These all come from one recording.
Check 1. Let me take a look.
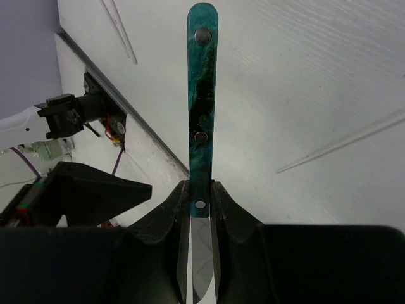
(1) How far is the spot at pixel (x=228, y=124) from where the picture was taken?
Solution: 337 mm.
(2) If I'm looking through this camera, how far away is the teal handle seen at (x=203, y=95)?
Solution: 111 mm.
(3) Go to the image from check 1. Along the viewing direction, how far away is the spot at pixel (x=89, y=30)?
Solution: 544 mm.
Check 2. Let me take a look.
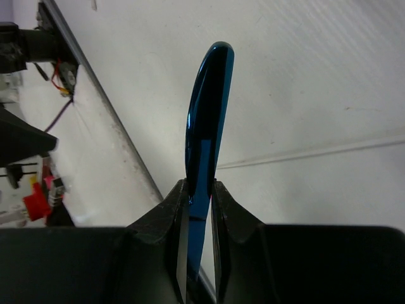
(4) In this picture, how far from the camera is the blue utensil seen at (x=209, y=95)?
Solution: 104 mm.
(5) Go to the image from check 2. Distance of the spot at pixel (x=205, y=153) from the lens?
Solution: 126 mm.
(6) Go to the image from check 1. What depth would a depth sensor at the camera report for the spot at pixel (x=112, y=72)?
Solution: 533 mm.
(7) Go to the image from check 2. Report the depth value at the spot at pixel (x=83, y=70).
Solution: 473 mm.
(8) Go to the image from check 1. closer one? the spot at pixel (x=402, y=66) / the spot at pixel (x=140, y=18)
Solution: The spot at pixel (x=402, y=66).
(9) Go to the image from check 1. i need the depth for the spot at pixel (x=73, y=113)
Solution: 532 mm.
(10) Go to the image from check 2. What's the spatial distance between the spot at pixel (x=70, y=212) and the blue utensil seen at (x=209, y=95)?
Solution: 922 mm.
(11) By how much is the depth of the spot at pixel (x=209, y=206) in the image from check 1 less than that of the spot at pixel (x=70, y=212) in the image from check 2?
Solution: 724 mm.
